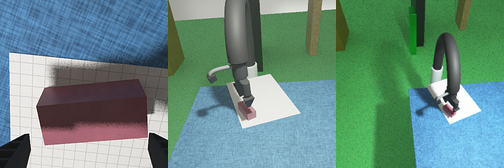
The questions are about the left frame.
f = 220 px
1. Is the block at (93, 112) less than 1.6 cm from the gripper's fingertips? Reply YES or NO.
NO
